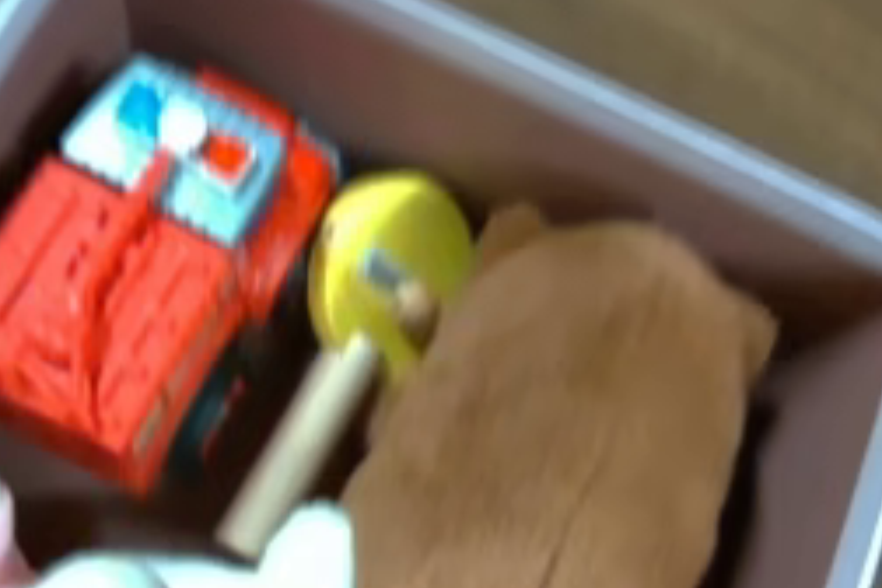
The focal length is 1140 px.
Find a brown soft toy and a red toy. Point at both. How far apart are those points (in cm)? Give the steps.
Brown soft toy: at (537, 488), depth: about 21.6 cm
Red toy: at (155, 229), depth: about 22.9 cm
Gap across the image: about 9.0 cm
Depth gap = 22.9 - 21.6 = 1.3 cm
Total distance = sqrt(gap across the image^2 + depth gap^2) = sqrt(9.0^2 + 1.3^2) = 9.1 cm
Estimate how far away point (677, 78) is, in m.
0.335
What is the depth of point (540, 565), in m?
0.213
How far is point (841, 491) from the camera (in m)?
0.221
